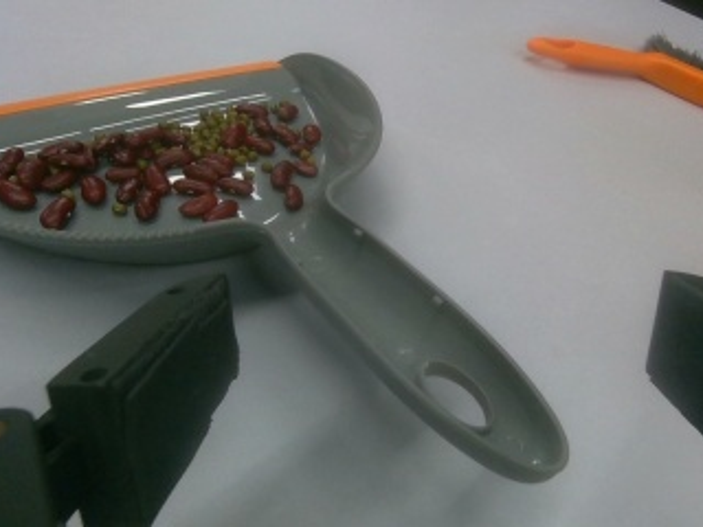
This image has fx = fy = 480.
Measured in 3D, the distance from pixel (216, 492) to pixel (258, 271) is 7.8 cm.
Pixel (108, 47) lies at roughly 28.3 cm from the camera.
Comparing pixel (258, 271) with pixel (240, 427), the nearer to the camera is pixel (240, 427).
The direct distance between pixel (240, 427) and pixel (108, 47) works out to 24.5 cm.
